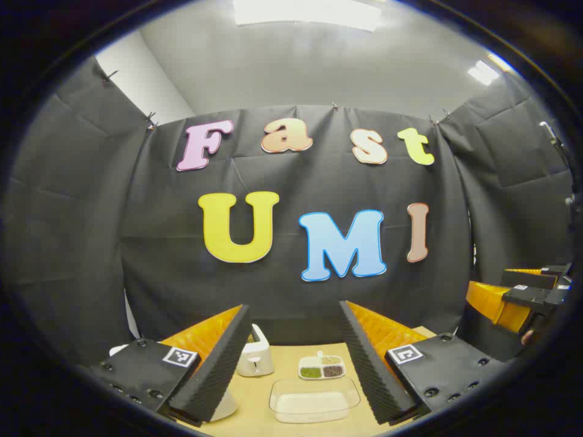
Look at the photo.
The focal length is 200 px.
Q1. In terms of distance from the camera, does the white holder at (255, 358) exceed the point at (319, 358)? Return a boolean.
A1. False

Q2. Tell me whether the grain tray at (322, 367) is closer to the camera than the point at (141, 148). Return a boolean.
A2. True

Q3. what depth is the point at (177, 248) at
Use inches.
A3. 30.8in.

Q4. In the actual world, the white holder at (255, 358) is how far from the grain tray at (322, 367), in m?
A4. 0.270m.

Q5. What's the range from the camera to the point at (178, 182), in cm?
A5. 84.2cm.

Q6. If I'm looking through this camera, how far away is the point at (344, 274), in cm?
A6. 78.1cm.

